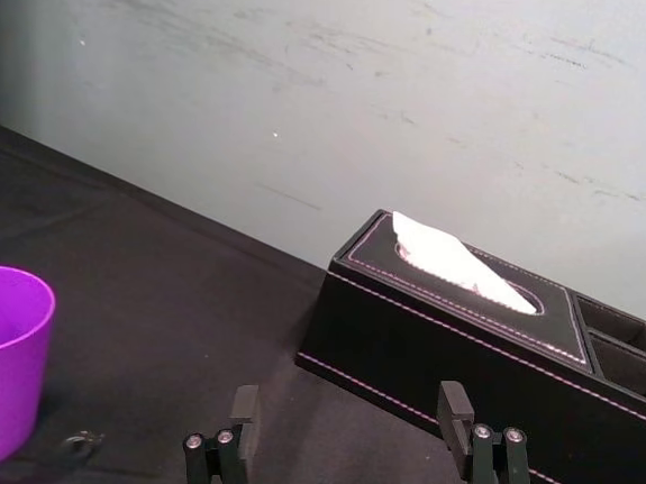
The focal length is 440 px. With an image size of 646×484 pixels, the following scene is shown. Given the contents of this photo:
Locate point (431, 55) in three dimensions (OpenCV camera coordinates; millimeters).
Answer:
(144, -248, 594)

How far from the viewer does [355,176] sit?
0.685 m

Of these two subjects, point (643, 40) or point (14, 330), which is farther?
point (643, 40)

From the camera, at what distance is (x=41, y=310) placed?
21.1 centimetres

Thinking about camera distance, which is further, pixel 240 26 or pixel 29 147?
pixel 240 26

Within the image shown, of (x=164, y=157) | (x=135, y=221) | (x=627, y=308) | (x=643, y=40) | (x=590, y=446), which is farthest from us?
(x=164, y=157)

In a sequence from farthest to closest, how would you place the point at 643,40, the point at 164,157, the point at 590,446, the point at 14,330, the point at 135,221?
the point at 164,157, the point at 643,40, the point at 135,221, the point at 590,446, the point at 14,330

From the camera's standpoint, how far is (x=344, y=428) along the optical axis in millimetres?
290

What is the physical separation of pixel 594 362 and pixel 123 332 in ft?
1.017

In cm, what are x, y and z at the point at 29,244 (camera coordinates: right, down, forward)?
(-24.3, 0.2, 36.3)

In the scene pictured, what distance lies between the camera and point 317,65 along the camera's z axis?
653 mm

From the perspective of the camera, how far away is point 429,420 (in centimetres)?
30.3

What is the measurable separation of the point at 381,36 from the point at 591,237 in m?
0.394

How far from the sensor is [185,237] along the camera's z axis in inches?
17.39

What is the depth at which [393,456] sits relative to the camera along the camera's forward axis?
0.922ft

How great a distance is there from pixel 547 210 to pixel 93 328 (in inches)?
22.19

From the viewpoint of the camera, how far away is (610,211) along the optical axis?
57.8 cm

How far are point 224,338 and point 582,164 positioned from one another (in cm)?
50.5

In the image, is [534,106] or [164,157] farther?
[164,157]

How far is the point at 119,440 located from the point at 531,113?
1.894 ft

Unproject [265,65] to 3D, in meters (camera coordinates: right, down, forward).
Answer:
(-0.087, -0.268, 0.680)

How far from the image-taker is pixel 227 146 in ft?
2.454

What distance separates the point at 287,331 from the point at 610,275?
1.607ft
